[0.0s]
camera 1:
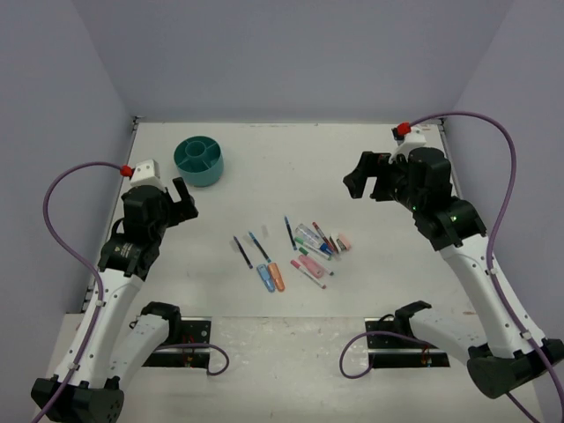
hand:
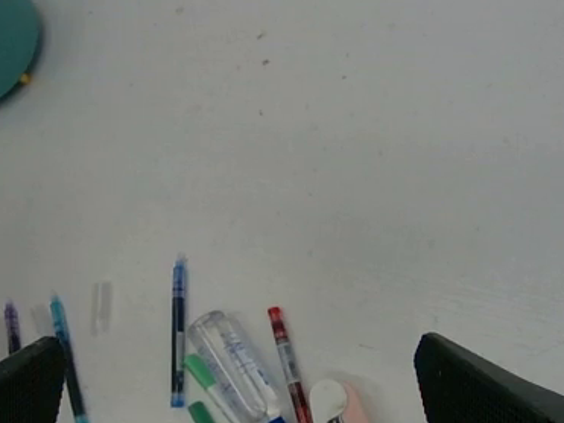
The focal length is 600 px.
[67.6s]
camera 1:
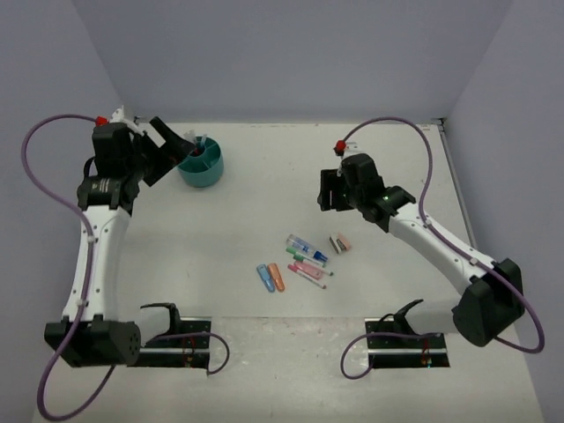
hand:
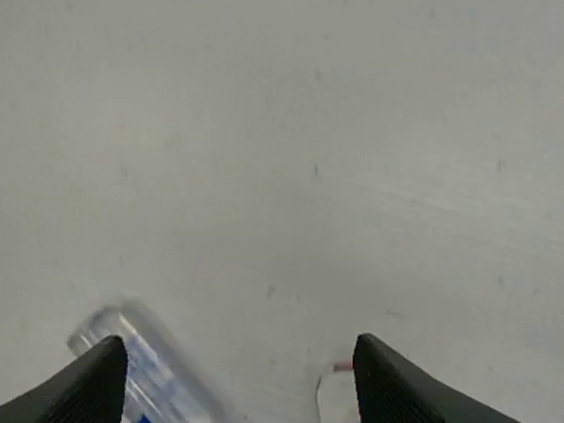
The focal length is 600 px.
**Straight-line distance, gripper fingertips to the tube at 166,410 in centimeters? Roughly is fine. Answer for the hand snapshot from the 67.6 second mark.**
18 cm

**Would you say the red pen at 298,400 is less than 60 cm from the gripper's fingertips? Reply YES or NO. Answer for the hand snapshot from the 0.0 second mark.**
YES

